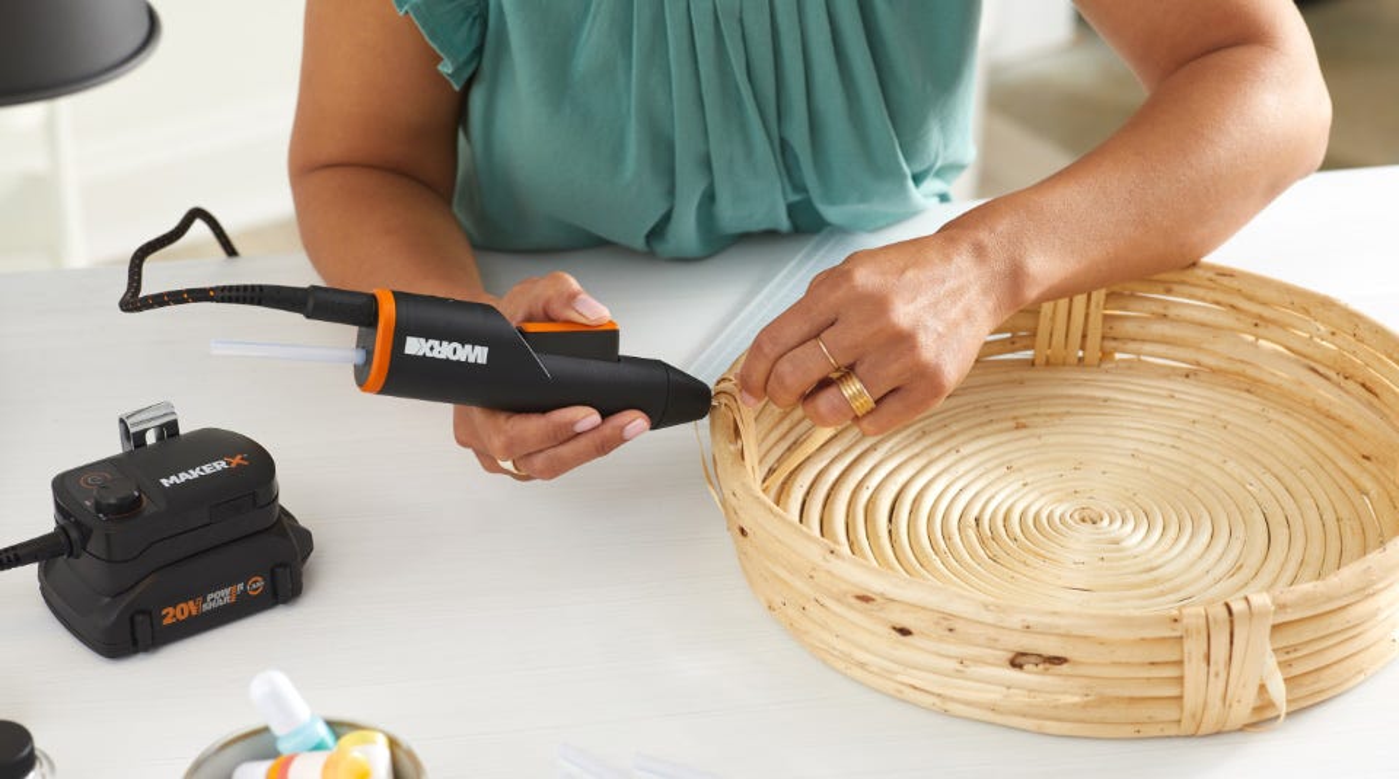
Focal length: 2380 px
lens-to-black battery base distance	106 cm.
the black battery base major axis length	11 cm.
